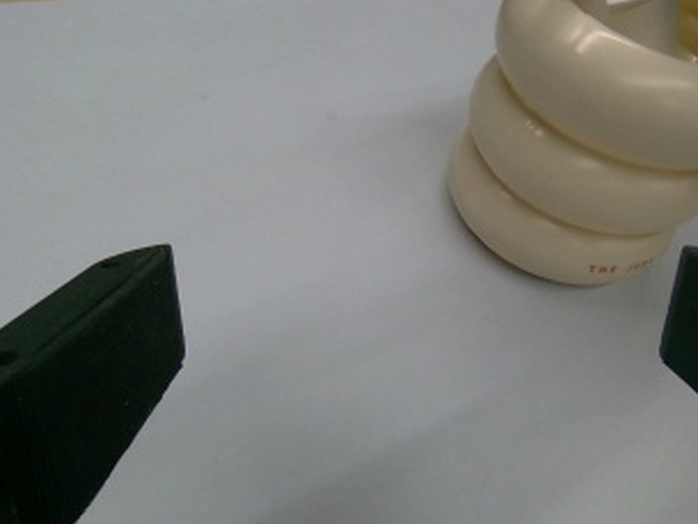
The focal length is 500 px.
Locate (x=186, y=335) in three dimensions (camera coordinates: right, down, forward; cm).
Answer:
(-5.5, 2.5, 17.6)

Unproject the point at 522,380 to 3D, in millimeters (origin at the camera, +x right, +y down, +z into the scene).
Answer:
(64, 44, 177)

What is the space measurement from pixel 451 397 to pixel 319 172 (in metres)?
0.118

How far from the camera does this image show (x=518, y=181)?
6.93 inches

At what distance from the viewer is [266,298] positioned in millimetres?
188

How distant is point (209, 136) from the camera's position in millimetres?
238

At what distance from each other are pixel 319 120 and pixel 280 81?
37 mm

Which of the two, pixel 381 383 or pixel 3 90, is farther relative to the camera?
pixel 3 90

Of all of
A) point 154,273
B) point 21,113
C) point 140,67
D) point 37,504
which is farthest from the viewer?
point 140,67

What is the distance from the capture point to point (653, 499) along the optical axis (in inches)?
6.14

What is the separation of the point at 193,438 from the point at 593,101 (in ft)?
0.515

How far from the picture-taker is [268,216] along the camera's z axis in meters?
0.212

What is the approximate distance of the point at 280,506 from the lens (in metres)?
0.146

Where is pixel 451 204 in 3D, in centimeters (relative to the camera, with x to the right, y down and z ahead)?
(4.8, -2.7, 22.9)

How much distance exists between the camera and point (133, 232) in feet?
0.655

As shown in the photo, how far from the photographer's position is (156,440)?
15.4 cm

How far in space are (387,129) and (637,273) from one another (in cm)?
14.0

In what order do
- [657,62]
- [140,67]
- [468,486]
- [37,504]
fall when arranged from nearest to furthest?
1. [37,504]
2. [657,62]
3. [468,486]
4. [140,67]

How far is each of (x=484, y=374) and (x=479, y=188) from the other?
0.073 metres

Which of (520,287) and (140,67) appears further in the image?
(140,67)

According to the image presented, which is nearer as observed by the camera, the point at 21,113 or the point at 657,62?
the point at 657,62

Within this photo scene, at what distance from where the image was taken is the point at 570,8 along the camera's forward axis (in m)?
0.145

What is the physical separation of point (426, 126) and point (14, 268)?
0.629ft
